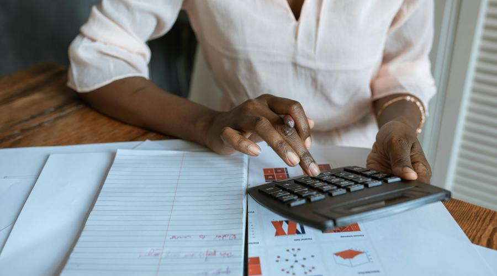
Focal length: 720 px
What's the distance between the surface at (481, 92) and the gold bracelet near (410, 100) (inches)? About 14.8 in, straight-line.
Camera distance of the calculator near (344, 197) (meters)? Approximately 0.636 m.
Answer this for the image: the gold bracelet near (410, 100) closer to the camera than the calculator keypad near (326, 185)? nope
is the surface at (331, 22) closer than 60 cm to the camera nope
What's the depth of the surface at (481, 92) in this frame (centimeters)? 125.7 cm.
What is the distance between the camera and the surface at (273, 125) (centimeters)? Maybe 74.9 cm.
